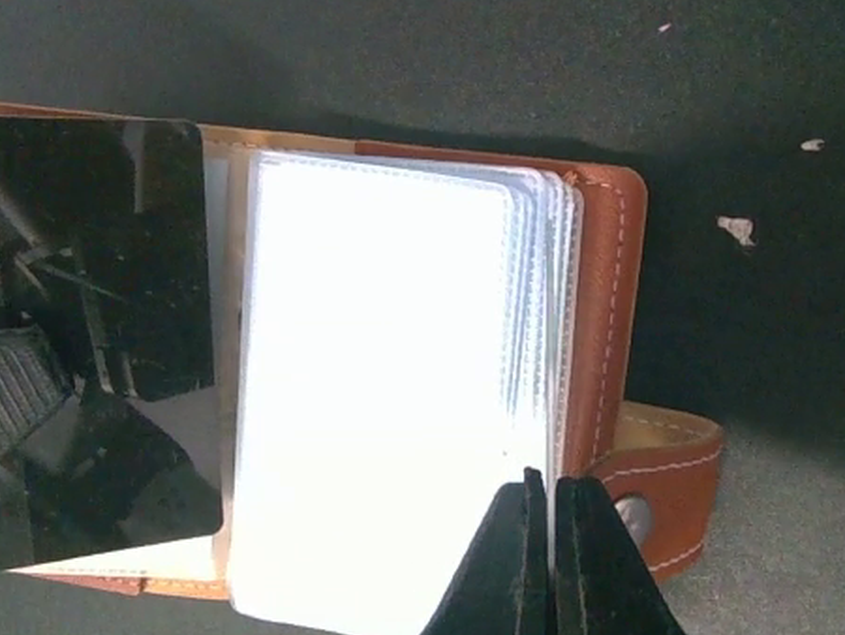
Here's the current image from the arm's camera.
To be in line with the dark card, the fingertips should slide 8.8 cm to the left.
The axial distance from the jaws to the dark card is 4.2 cm.
